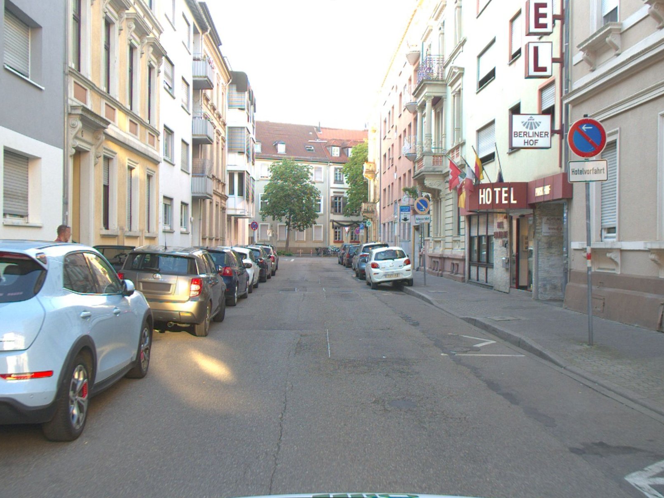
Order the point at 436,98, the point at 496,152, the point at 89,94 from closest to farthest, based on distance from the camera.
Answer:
the point at 89,94 < the point at 496,152 < the point at 436,98

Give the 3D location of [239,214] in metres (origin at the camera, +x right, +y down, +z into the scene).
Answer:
(-6.70, -2.38, 48.39)

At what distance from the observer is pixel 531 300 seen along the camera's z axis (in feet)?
58.1

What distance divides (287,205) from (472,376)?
237 feet

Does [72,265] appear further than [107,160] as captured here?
No

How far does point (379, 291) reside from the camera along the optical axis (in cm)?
2328

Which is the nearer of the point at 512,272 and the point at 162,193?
the point at 512,272

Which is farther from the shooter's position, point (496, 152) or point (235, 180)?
point (235, 180)

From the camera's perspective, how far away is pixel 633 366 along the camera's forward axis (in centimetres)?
876

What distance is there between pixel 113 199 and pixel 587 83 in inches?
523

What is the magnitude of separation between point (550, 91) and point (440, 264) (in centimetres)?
1369

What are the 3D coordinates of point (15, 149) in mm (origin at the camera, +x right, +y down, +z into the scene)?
(-6054, -1826, 12813)

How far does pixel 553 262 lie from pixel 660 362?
32.5 feet

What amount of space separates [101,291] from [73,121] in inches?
414

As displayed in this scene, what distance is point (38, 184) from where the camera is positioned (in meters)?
14.1

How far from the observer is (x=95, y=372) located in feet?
16.9

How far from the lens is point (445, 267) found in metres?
30.5

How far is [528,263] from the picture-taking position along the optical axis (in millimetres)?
20961

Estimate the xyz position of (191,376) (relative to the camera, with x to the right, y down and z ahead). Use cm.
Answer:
(-167, 144, 797)

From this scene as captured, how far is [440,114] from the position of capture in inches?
1281

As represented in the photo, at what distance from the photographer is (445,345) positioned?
10904mm

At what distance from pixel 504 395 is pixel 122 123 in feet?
53.7

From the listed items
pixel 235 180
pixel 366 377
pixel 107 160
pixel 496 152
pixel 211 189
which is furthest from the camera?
pixel 235 180
